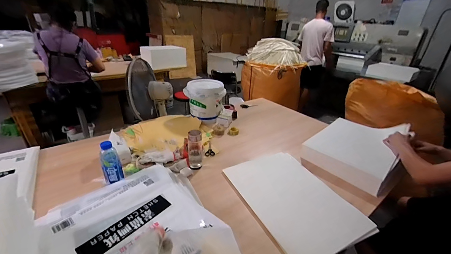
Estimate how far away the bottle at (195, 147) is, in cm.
97.7
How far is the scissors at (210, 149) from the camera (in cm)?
116.1
